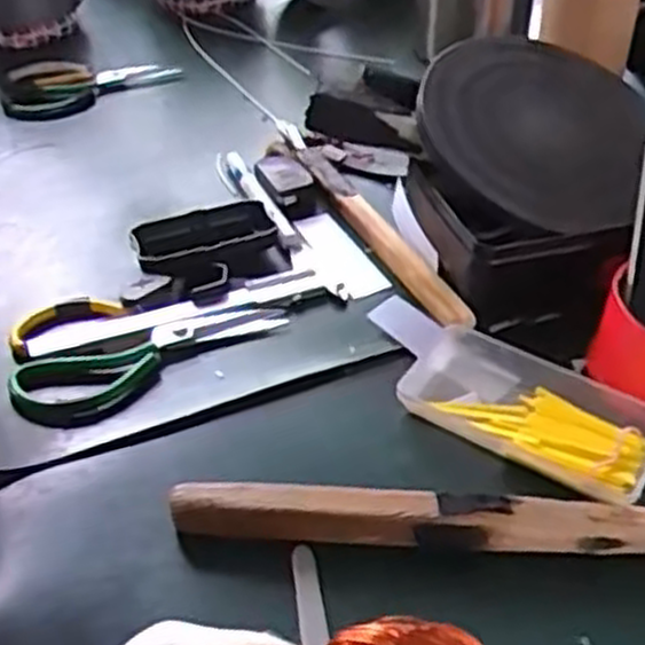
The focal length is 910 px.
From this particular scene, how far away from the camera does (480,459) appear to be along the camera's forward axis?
1.852 ft

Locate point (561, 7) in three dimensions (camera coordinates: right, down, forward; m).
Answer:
(0.213, -0.281, 0.813)

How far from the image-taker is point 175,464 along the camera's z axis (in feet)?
1.864

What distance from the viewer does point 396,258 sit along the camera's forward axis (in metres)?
0.700

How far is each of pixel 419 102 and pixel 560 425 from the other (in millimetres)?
271

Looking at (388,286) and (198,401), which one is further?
(388,286)

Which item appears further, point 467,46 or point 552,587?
point 467,46

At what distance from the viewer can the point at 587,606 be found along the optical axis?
1.627 feet

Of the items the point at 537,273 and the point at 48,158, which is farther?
the point at 48,158

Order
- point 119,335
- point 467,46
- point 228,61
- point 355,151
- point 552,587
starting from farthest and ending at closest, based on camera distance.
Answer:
point 228,61 → point 355,151 → point 467,46 → point 119,335 → point 552,587

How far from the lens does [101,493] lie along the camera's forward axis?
54.8 cm

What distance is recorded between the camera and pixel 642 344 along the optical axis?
576 mm

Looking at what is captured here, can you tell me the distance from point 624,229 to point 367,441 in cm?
23.3

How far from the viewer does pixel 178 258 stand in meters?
0.686

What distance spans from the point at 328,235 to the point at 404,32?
444 mm

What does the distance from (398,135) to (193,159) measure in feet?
0.830

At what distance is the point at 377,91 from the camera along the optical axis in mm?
676

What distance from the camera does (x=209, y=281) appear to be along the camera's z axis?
673 mm

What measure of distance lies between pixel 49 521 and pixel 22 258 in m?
0.267

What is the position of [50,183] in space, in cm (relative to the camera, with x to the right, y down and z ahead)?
(-25.0, -12.7, 81.9)

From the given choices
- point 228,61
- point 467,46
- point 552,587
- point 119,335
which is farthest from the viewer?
point 228,61

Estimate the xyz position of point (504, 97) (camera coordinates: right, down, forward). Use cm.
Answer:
(13.7, -17.0, 68.7)

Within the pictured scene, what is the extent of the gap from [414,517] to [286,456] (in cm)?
10.5
